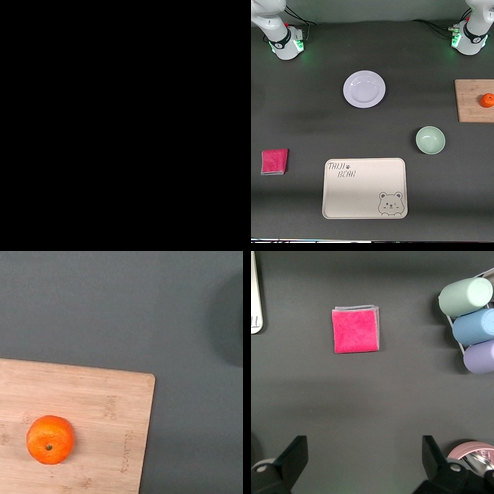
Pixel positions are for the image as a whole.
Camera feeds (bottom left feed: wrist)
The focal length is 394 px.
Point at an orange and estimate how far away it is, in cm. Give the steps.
Location: (49, 440)
Edge pixels: (26, 439), (75, 439)
Size in the image = 75 - 26 = 49 px
Physical size ≈ 6.8 cm
Distance = focal length * physical size / size in the image = 394 * 6.8 / 49 = 54.7 cm
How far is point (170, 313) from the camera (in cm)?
54.8
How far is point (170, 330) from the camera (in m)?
0.554
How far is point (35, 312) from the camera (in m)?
0.560
